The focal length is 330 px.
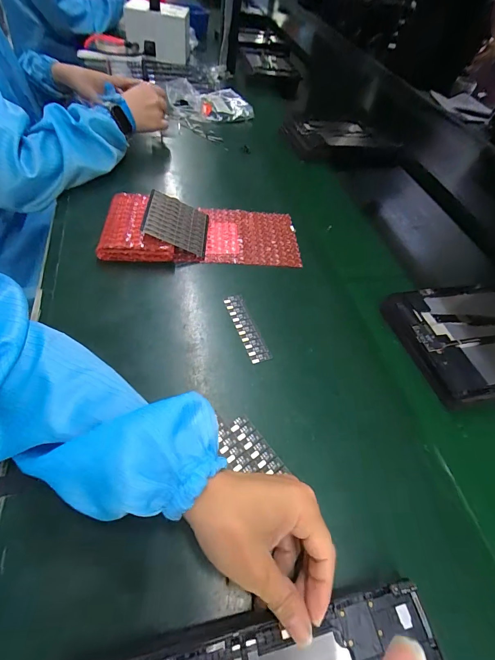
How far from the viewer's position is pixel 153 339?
0.36 metres

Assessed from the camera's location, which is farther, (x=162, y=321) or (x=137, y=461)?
(x=162, y=321)

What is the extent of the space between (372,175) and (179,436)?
0.78 metres

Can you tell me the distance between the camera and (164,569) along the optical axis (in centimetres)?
25.1

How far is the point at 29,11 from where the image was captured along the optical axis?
0.93 meters

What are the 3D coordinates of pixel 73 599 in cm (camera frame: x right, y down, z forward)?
(-12.3, 19.0, 23.0)

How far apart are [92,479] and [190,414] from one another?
7.2cm

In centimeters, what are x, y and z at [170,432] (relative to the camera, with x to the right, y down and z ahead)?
(-5.2, 6.9, 21.9)

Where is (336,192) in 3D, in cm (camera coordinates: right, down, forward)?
(21.5, -33.0, 78.2)

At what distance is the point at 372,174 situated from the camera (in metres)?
0.77

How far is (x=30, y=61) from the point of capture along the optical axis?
61.9 cm

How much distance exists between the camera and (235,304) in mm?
397

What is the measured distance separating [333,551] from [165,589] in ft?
0.43

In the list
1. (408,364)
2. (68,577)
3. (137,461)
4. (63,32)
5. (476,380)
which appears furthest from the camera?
(63,32)

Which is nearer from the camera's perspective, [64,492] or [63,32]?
[64,492]

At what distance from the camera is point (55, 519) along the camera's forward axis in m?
0.26

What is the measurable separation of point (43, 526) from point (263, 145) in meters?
0.68

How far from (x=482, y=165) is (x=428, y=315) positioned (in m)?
0.88

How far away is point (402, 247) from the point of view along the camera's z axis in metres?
0.52

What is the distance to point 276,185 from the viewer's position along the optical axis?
0.74 m

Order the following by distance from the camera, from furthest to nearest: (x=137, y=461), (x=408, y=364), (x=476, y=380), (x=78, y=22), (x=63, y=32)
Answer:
(x=78, y=22) > (x=63, y=32) > (x=408, y=364) > (x=476, y=380) > (x=137, y=461)

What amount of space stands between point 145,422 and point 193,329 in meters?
0.17

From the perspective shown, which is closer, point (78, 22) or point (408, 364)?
point (408, 364)
